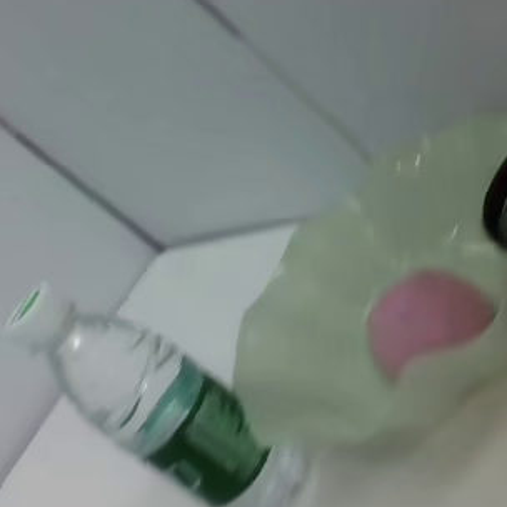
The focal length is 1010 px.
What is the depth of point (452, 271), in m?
0.568
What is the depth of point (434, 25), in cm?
52.4
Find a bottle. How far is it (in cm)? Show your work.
Location: (125, 376)
Edges: (123, 446), (191, 361)
Apparent size = sqrt((191 - 123)^2 + (446 - 361)^2) = 109 px
True size: about 5.4 cm
Depth = focal length * true size / apparent size = 1010 * 5.4 / 109 = 50.0 cm
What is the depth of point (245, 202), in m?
0.816
